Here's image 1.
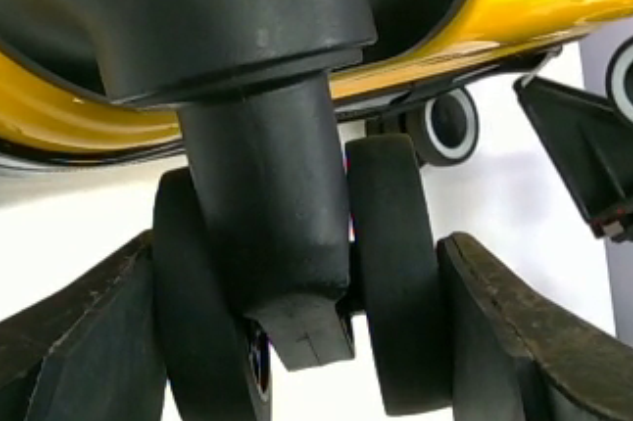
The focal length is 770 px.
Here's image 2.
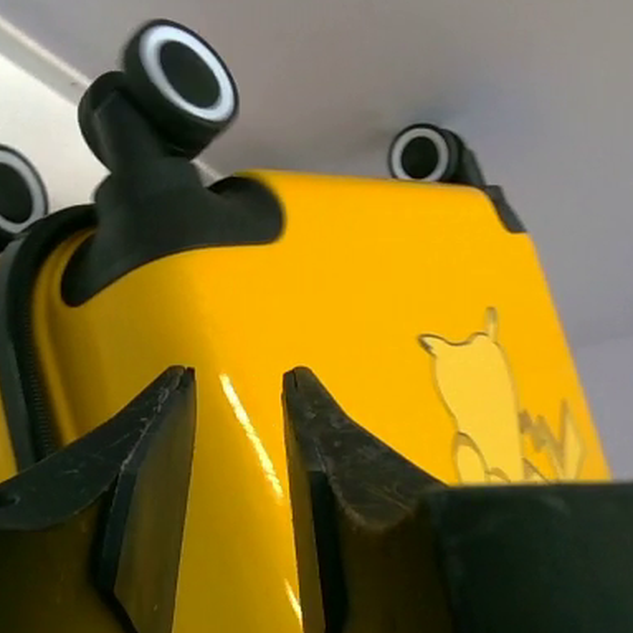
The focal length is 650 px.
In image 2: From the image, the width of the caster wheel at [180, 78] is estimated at 51 mm.
